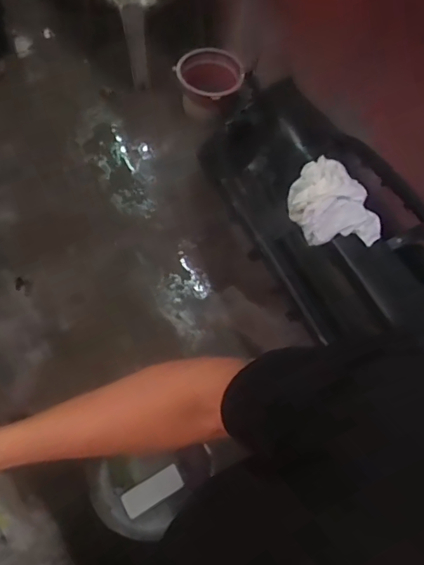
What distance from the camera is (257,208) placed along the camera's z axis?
1.394 metres

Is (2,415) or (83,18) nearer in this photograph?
(2,415)

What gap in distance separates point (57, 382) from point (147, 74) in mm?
1241

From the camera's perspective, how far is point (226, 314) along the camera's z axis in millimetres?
1604

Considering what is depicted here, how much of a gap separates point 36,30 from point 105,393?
214.6 cm

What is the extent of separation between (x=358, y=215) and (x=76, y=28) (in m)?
1.527

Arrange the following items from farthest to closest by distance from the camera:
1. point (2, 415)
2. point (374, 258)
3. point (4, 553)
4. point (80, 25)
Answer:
point (80, 25), point (2, 415), point (374, 258), point (4, 553)

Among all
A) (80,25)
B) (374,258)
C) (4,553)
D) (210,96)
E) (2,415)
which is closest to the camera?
(4,553)

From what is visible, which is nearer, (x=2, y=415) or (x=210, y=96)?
(x=2, y=415)

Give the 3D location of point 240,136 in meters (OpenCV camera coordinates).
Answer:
(0.106, -0.537, 1.674)

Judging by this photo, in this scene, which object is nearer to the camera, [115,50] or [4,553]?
[4,553]

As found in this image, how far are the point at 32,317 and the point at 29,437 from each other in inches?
47.48

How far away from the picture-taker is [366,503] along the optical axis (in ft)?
1.811

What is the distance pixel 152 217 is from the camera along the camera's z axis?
1.873 metres

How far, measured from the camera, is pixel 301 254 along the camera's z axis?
1345mm

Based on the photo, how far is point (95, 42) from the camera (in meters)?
1.919

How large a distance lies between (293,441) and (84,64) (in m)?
1.968

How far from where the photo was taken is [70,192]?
1.839 meters

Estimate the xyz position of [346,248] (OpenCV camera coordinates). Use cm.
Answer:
(36.5, -9.2, 126.6)

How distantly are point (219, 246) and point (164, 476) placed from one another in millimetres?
830

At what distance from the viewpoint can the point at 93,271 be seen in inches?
61.39

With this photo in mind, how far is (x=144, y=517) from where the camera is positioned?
122.1 cm

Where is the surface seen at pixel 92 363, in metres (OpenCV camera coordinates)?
(-0.391, 0.265, 1.534)
